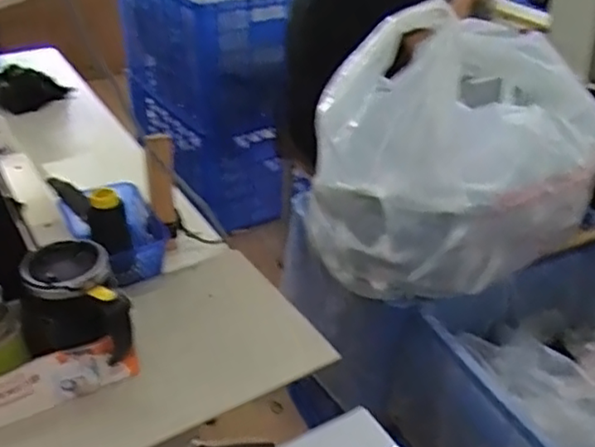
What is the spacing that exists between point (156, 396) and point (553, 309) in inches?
36.25

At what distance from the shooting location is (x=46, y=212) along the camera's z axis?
3.026 ft

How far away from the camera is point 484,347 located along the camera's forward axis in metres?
1.177

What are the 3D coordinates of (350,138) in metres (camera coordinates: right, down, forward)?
(0.086, -0.135, 1.046)

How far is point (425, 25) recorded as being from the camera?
113.5 centimetres

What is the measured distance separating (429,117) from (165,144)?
1.388 ft

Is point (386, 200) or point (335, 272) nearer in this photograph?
point (386, 200)

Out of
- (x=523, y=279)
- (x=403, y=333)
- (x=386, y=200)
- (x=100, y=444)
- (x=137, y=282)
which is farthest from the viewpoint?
(x=523, y=279)

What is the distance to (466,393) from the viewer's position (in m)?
1.035

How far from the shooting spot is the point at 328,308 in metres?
1.272

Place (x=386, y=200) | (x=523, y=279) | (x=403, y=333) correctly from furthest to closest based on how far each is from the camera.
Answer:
(x=523, y=279) → (x=403, y=333) → (x=386, y=200)

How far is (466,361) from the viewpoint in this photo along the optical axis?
1.022m

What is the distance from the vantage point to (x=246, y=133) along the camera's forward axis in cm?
229.1

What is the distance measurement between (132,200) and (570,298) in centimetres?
90.8

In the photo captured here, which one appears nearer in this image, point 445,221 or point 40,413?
point 40,413

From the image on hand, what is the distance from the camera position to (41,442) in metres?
0.637

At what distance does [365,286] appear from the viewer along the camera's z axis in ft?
3.678

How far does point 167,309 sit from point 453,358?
486 millimetres

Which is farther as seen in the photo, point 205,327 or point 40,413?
point 205,327

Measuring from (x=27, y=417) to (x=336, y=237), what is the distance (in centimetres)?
61.8

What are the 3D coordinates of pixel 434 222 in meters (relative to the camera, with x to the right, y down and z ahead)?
(0.214, -0.001, 1.016)

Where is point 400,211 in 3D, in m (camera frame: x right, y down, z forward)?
(0.162, -0.018, 1.021)

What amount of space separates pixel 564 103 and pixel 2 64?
115.6cm
